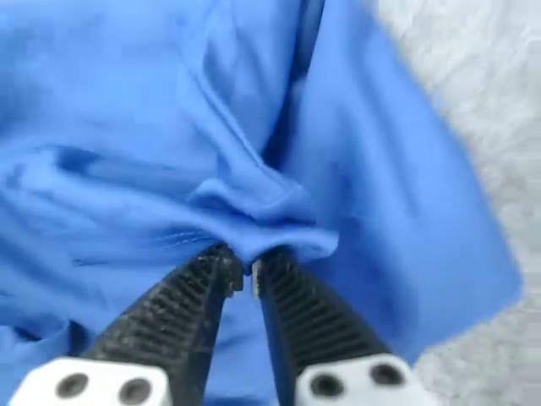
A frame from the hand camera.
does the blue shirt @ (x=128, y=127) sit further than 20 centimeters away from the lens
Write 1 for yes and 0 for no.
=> 0
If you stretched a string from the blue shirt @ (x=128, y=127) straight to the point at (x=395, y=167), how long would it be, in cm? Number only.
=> 9.5
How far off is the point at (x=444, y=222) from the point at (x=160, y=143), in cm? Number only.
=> 10.2
